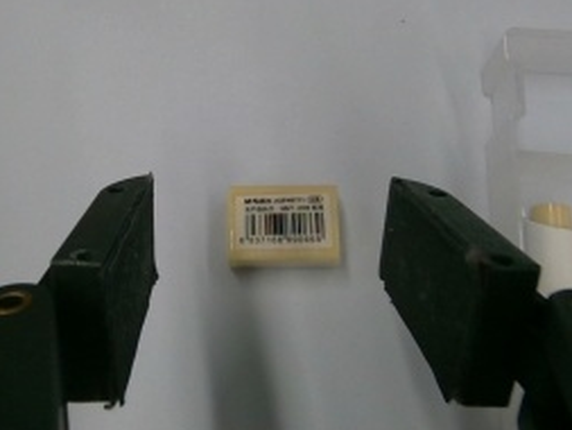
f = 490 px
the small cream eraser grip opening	3.1cm
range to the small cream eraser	14.2cm
